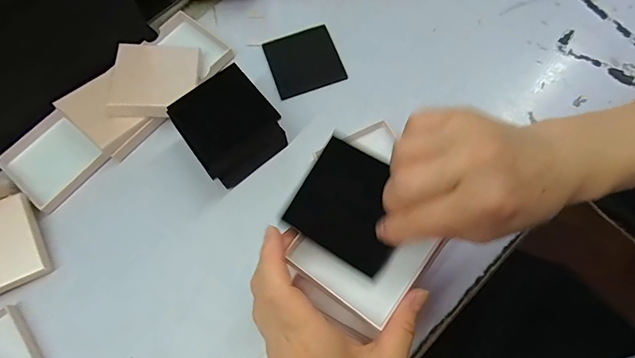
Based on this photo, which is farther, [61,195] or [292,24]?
[292,24]

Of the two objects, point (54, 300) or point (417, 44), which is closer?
point (54, 300)

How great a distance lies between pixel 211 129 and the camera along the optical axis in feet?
1.140

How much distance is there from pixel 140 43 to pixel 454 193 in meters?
0.355

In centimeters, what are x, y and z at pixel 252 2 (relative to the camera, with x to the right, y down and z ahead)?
(-7.2, -19.7, 45.3)

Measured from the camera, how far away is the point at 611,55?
404 mm

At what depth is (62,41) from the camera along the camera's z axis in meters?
0.377

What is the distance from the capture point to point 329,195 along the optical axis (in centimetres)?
34.6

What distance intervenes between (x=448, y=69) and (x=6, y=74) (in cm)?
40.8

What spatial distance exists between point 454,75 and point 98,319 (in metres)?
0.393

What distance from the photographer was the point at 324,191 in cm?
34.6

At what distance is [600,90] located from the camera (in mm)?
391

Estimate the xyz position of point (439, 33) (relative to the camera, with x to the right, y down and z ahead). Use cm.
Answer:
(12.8, -15.2, 42.6)

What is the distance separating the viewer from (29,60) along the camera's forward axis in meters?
0.367

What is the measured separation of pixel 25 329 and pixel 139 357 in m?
0.099

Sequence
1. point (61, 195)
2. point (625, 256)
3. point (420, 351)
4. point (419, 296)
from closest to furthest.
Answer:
1. point (419, 296)
2. point (420, 351)
3. point (61, 195)
4. point (625, 256)

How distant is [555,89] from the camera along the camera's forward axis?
1.290 feet

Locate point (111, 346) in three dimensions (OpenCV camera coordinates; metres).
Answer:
(-0.168, 0.137, 0.332)

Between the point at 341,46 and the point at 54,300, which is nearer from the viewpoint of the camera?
the point at 54,300

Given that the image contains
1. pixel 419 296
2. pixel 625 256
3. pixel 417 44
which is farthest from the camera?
pixel 625 256

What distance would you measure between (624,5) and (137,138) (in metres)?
0.514

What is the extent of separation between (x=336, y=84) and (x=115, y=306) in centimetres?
28.4

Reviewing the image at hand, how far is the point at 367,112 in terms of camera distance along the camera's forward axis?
39.2cm
